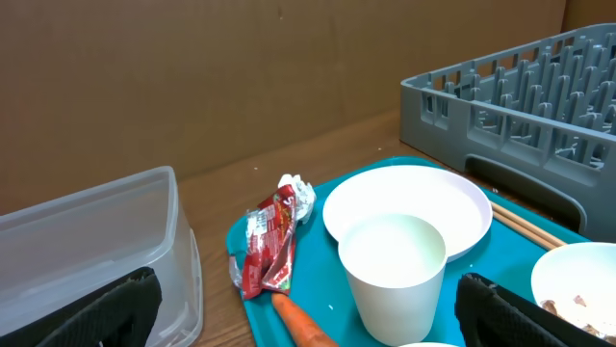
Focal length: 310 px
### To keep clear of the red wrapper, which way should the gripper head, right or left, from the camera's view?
right

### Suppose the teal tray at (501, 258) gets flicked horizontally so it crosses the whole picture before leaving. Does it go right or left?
left

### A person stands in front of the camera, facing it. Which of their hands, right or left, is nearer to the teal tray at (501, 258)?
left

